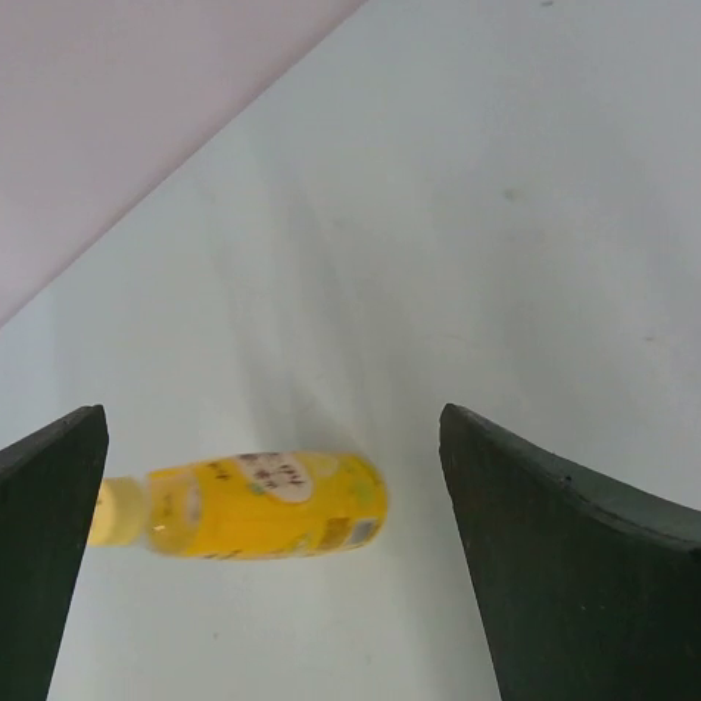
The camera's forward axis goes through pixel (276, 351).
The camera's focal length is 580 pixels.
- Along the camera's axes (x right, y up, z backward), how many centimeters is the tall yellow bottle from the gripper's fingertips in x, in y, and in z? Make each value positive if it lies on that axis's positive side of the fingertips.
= (-1.0, -6.6, -15.9)
